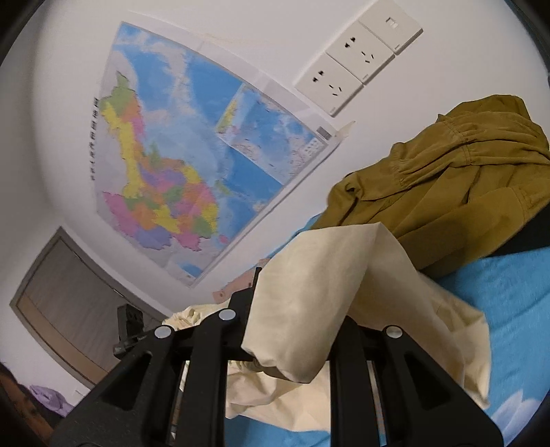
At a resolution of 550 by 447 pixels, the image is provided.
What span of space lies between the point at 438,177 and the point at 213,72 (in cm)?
41.2

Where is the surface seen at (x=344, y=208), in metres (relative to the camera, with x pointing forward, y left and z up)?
(0.274, -0.093, 0.022)

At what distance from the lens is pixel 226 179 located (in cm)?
48.6

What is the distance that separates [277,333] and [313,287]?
0.021m

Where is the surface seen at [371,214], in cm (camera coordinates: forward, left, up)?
(24.8, -12.3, 1.2)

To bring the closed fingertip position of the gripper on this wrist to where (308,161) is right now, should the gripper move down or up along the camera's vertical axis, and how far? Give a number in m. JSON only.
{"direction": "up", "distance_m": 0.160}

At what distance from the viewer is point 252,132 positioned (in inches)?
15.61

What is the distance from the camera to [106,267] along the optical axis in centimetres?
125.4

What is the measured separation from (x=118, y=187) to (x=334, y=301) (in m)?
0.826

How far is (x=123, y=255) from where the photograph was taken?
1.003 meters

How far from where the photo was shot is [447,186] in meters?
0.159

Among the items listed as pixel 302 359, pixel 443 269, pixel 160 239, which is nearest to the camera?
pixel 302 359

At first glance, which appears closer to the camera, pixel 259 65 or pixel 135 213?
pixel 259 65

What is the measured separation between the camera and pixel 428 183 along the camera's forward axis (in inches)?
7.40

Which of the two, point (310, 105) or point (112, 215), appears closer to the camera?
point (310, 105)

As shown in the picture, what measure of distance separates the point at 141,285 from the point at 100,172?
933 mm

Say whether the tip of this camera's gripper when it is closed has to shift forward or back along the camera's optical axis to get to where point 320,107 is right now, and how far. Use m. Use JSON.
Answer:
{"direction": "forward", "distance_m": 0.196}

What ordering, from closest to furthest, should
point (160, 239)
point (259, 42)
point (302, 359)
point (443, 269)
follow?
point (302, 359) → point (443, 269) → point (259, 42) → point (160, 239)

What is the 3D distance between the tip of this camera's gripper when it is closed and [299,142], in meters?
0.320

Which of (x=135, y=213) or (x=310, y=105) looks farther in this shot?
(x=135, y=213)

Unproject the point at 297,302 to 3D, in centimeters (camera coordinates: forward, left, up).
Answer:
(7.1, -0.8, -2.7)

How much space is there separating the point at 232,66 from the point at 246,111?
99 millimetres

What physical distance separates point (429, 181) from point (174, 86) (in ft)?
1.616

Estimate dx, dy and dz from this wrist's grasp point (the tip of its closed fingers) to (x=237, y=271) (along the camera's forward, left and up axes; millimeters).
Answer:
(586, 130, -125)

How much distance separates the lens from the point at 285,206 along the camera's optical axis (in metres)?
0.486

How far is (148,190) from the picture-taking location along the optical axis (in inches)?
22.85

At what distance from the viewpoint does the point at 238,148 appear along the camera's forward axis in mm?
428
